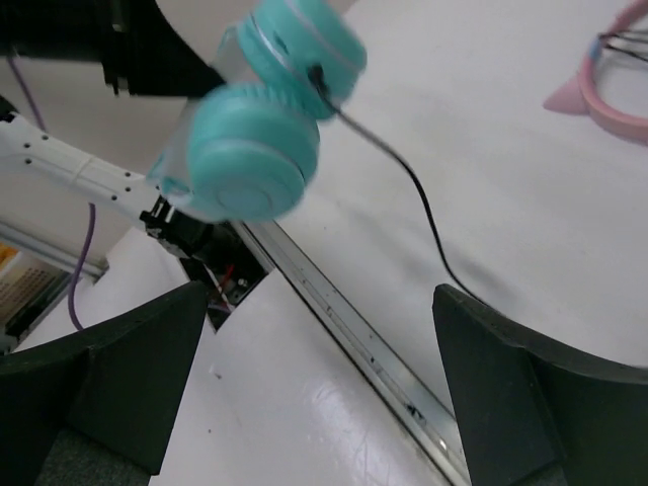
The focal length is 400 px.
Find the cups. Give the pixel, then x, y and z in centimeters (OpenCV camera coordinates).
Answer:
(253, 151), at (-4.2, -4.8, 21.3)

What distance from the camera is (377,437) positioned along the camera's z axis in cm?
38.1

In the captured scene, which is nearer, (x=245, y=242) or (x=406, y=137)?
(x=406, y=137)

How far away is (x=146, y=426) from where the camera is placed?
0.102 m

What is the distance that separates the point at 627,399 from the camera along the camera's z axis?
1.98 inches

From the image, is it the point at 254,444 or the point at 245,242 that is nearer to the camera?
the point at 254,444

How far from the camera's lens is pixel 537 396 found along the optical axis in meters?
0.073

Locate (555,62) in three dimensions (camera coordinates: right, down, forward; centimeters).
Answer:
(27.9, -22.3, 49.3)

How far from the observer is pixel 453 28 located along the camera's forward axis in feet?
2.054

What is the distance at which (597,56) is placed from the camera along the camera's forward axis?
0.440 meters

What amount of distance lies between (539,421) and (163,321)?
95 millimetres

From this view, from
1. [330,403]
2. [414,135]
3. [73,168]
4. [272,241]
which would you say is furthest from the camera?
[272,241]

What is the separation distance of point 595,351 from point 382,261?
0.763 feet

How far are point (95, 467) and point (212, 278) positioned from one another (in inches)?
21.88

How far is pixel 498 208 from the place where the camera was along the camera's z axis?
438mm

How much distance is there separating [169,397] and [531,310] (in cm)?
34.7

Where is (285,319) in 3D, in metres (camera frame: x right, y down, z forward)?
(-0.061, 0.102, 0.511)

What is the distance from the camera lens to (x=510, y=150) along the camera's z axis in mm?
466

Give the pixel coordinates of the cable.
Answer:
(419, 192)
